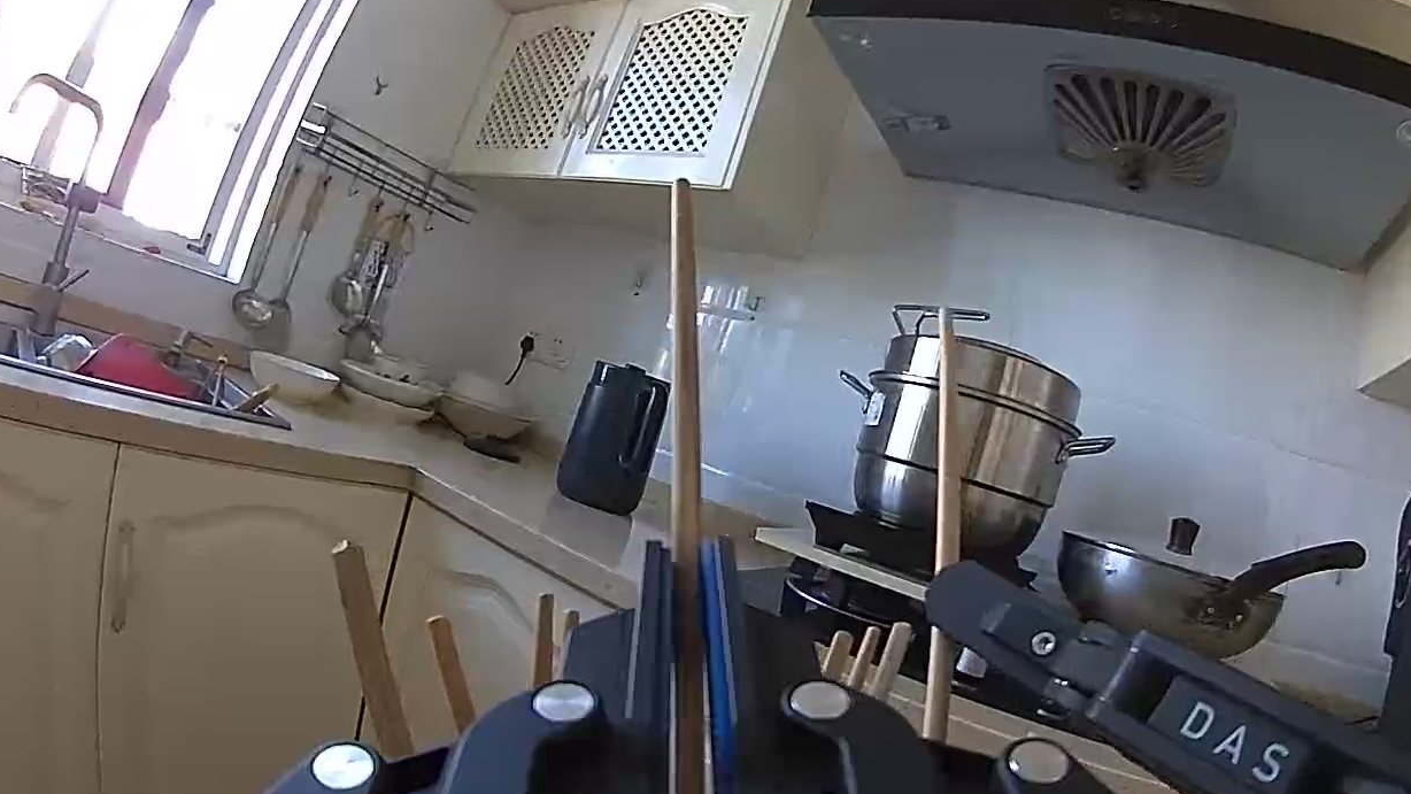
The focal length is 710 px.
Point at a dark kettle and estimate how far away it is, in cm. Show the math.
Pixel: (618, 421)
Endpoints: (573, 422), (654, 449)
Apparent span = √((654 - 573)² + (449 - 422)²) = 85 px
Real span ≈ 13.4 cm
Distance = focal length × real span / apparent span = 710 × 13.4 / 85 = 111.9 cm
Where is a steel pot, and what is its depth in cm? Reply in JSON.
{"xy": [1123, 587], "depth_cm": 62.6}
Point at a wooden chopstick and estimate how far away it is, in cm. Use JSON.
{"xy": [351, 567], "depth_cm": 12.9}
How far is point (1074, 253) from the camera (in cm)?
106.3
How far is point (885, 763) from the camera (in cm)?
6.6
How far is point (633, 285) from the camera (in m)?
1.543
